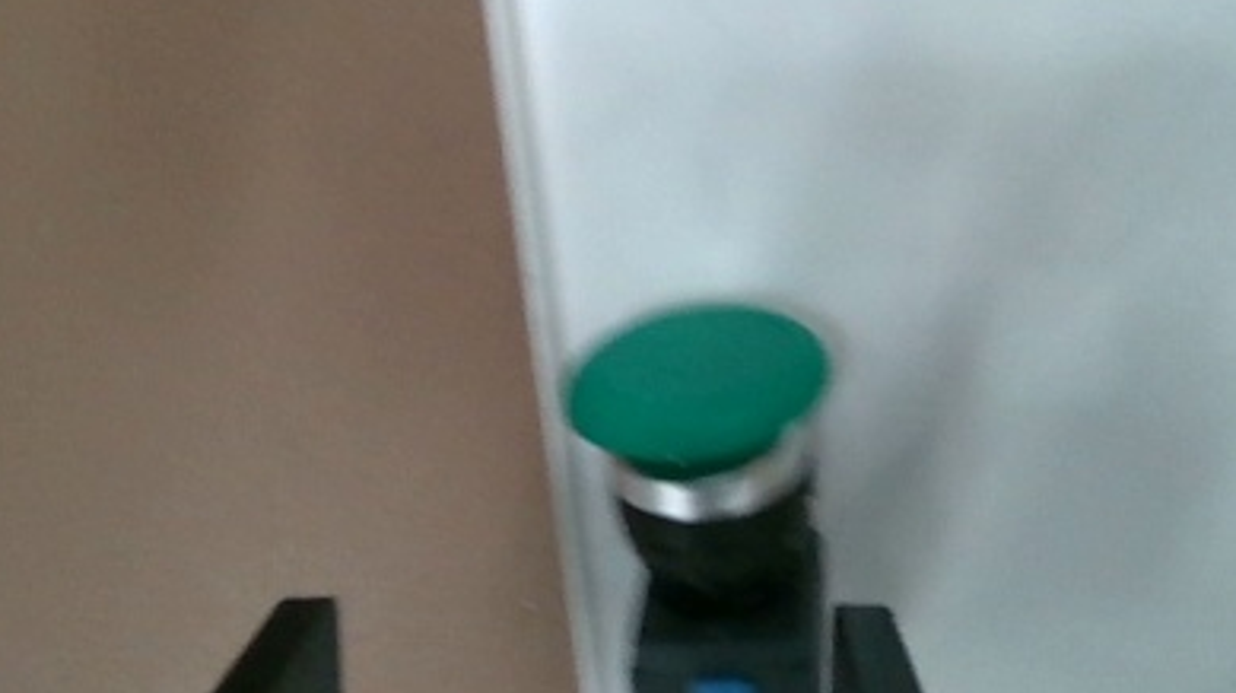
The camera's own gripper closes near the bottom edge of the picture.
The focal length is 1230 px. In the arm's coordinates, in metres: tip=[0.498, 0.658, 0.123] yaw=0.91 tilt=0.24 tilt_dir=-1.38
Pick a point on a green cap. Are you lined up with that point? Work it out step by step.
Green cap: at (700, 386)
Going straight down, the gripper lands at: (652, 488)
Offset right in the picture ≈ 0.006 m
Offset up in the picture ≈ 0.014 m
Picture right, in the arm's axes = (cos(yaw), sin(yaw)) = (cos(0.91), sin(0.91)) = (0.614, 0.790)
Picture up, in the arm's axes = (-sin(yaw), cos(yaw)) = (-0.790, 0.614)
Move = offset right * picture right + offset up * picture up = 0.006 * (0.614, 0.790) + 0.014 * (-0.790, 0.614) = (-0.007, 0.013) m
New position = tip + move = (0.498, 0.658) + (-0.007, 0.013) = (0.491, 0.671) m
Length of the move = sqrt((-0.007)^2 + 0.013^2) = 0.015 m
Lined up (within 0.02 m)? 0.015 < 0.02, so yes
